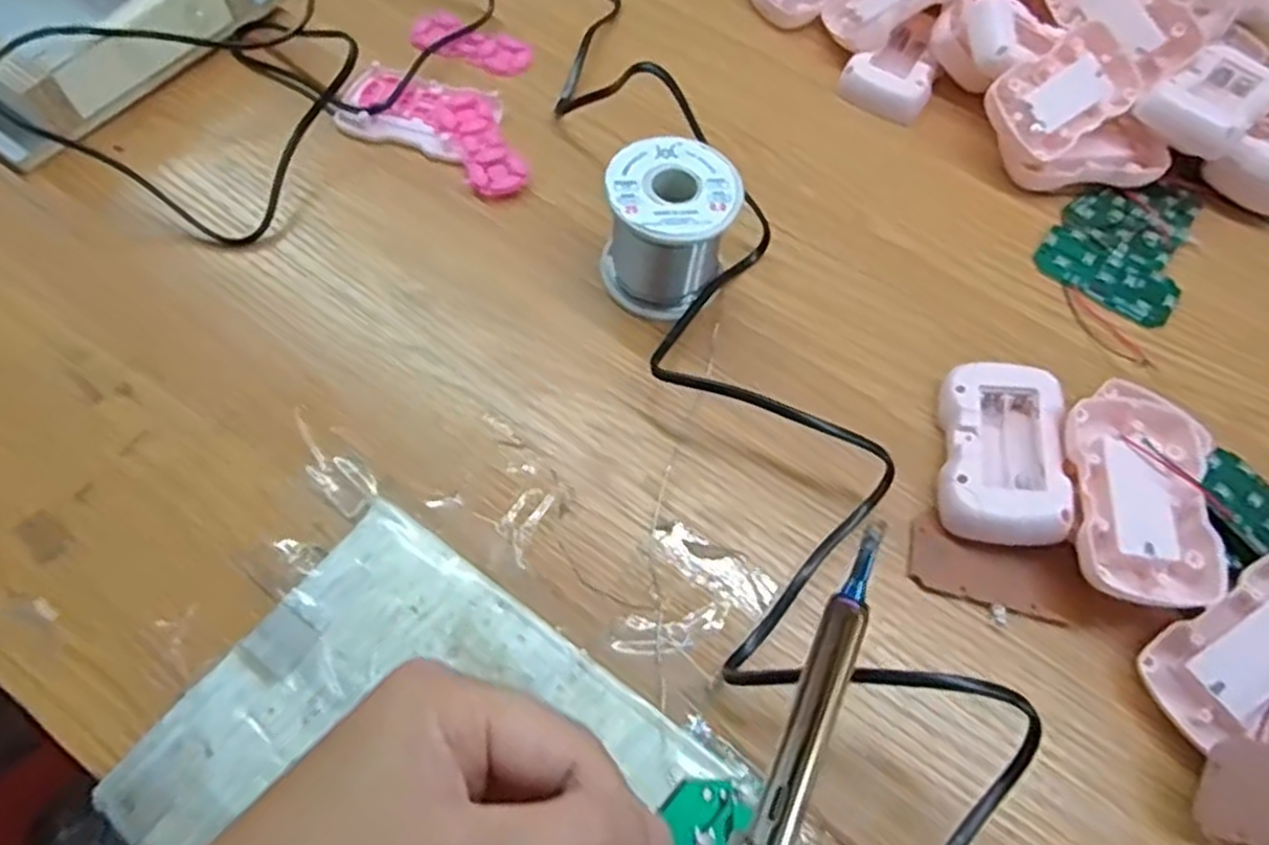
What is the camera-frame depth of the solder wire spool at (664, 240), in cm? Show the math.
Opposite edges: (672, 136), (672, 321)
Real size parallel to the image plane ≈ 9.0 cm
Size in pixels = 321 - 136 = 185 px
Focal length ≈ 820 px
Depth = focal length · real size / size in pixels = 820 · 9.0 / 185 = 39.9 cm
